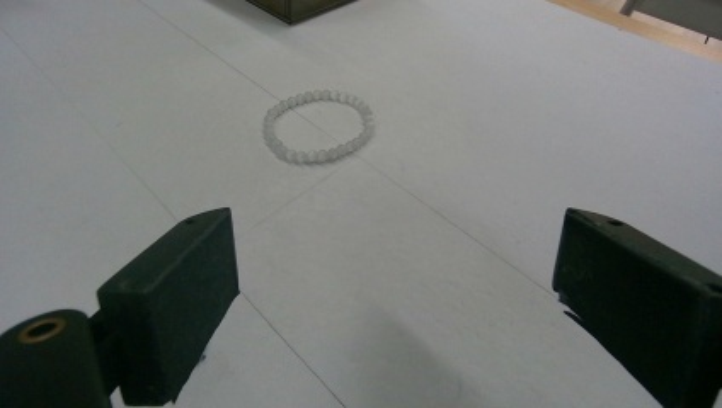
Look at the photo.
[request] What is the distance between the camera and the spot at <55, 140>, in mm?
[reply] Roughly 195 mm from the viewpoint.
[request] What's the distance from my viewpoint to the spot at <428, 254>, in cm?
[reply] Maybe 16.8 cm.
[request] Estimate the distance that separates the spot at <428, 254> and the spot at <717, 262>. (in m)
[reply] I'd say 0.142 m.
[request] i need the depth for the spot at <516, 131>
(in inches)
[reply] Around 9.0 in.
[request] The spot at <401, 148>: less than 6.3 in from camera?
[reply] nope
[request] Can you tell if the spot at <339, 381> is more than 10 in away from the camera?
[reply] nope
